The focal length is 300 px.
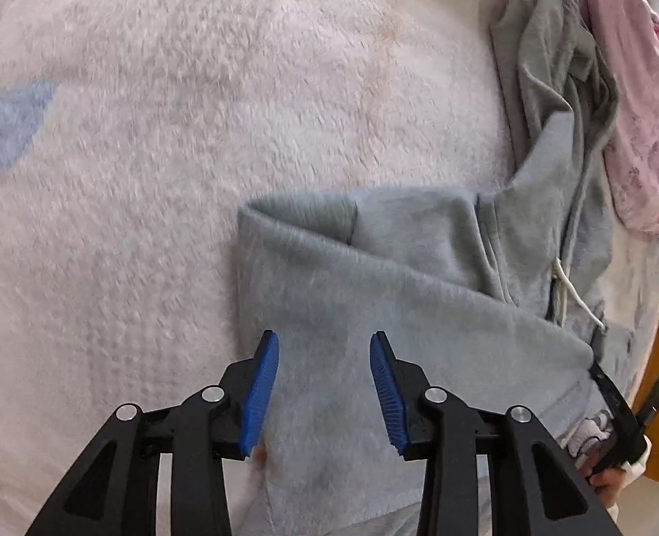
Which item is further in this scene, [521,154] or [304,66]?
[521,154]

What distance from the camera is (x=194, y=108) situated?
11.9 cm

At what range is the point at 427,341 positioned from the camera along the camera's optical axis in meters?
0.175

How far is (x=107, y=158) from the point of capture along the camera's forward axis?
0.108 m

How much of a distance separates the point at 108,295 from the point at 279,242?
0.091 meters

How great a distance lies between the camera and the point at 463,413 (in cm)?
7.0

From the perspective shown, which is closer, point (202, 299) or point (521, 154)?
point (202, 299)

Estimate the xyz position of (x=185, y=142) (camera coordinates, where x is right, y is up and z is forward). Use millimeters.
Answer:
(-67, 60, 120)

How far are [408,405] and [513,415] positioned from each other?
1.29 inches

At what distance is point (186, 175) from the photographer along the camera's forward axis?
122 mm

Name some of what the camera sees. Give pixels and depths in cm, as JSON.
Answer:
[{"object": "hoodie", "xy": [396, 268], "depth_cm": 15.9}, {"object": "fuzzy white bedspread", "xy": [156, 148], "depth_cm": 11.6}]

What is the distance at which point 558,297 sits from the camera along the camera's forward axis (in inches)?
8.97

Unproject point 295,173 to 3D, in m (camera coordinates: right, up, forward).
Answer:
(-0.016, 0.047, 0.142)

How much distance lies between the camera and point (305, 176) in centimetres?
14.4

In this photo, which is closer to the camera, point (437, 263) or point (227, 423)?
point (227, 423)

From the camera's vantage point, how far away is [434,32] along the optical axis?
0.163 metres

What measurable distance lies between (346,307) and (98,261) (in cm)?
12.9

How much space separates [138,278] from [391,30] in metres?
0.216
